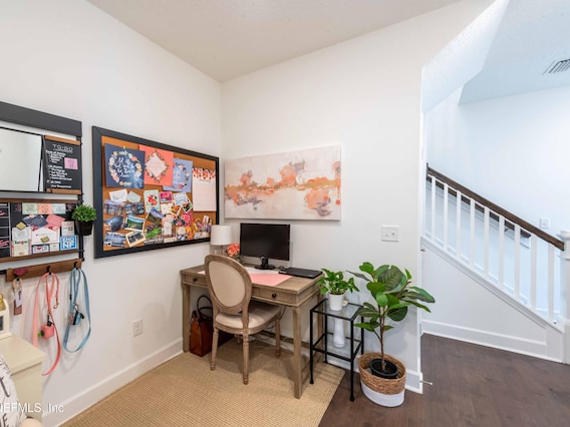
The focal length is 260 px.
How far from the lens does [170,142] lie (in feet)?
7.26

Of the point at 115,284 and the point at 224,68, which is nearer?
the point at 115,284

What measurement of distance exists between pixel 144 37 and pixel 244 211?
5.42 feet

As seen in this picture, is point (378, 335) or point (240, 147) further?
point (240, 147)

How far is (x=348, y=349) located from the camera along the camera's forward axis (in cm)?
214

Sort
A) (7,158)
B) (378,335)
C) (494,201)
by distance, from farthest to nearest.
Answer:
1. (494,201)
2. (378,335)
3. (7,158)

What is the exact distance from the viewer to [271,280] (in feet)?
6.64

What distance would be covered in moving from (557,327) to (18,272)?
3904mm

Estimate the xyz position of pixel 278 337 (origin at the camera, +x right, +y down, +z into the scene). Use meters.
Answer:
(-0.06, 1.10, 2.29)

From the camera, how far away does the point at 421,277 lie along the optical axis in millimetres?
2853

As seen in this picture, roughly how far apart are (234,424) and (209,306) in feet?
3.71

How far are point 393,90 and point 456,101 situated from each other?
2011mm

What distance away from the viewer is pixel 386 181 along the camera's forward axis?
199cm

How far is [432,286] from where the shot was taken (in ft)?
9.19

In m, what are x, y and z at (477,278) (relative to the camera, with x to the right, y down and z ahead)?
(1.88, 0.63, 2.60)

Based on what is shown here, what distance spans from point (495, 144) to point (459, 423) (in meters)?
3.04

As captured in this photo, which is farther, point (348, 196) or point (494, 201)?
point (494, 201)

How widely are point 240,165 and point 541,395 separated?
292cm

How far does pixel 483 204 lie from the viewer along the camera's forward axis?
106 inches

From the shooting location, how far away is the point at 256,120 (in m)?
2.55

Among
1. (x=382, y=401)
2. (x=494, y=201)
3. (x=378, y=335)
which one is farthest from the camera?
(x=494, y=201)

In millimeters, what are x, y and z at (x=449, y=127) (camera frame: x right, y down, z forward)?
(2102, -1105, 3391)

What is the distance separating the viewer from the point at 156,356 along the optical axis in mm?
2091
